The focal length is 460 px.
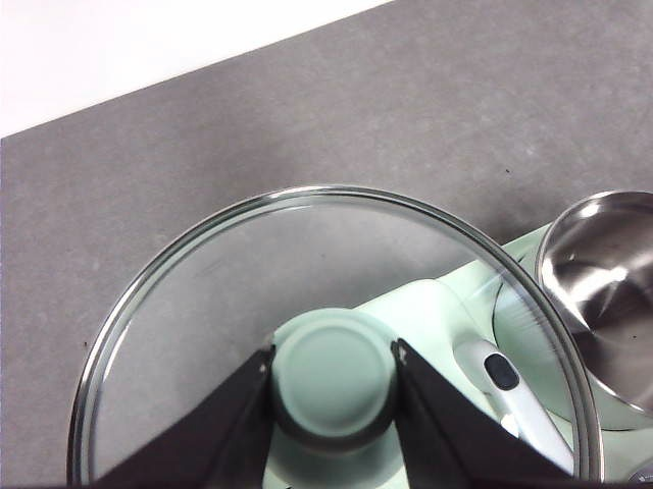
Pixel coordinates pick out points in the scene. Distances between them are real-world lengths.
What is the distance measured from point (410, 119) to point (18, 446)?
498mm

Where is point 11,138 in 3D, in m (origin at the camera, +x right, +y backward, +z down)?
(-0.366, -0.528, -0.122)

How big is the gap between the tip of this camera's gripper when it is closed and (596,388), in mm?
233

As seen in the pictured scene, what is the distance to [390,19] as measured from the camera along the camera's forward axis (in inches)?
24.15

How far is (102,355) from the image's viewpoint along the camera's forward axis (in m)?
0.147

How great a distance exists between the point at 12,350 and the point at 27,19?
0.304 meters

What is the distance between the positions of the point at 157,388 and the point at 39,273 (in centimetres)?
17.8

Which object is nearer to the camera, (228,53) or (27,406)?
(27,406)

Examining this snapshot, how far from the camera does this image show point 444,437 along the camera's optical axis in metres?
0.077

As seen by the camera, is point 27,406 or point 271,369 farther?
point 27,406

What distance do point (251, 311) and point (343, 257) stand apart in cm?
9.9

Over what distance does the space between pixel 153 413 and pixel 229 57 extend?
0.422 meters

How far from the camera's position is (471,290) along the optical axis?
0.388 m

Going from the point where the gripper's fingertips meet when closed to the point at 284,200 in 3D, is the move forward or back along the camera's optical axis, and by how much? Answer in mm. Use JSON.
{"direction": "forward", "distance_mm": 47}

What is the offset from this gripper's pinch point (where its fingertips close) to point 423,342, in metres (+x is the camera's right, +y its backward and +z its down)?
(0.066, -0.223, 0.044)

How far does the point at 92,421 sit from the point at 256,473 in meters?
0.071

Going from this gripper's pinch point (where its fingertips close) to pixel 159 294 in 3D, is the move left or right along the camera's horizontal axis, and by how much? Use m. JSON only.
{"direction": "left", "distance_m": 0.060}

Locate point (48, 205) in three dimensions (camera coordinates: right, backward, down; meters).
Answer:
(-0.301, -0.491, -0.042)

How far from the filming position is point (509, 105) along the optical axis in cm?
54.6

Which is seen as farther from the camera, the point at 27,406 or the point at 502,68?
the point at 502,68

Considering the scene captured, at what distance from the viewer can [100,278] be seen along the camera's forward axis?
0.456 meters

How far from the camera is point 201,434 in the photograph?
79mm

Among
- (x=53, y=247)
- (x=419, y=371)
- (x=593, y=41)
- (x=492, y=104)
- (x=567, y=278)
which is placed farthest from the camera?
(x=593, y=41)

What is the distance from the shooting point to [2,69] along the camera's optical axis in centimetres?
45.4

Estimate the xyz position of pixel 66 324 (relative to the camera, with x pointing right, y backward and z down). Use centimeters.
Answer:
(-25.0, -43.6, 7.5)

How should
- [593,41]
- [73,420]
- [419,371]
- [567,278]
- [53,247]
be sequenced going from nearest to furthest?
[419,371]
[73,420]
[567,278]
[53,247]
[593,41]

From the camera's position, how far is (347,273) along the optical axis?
0.436m
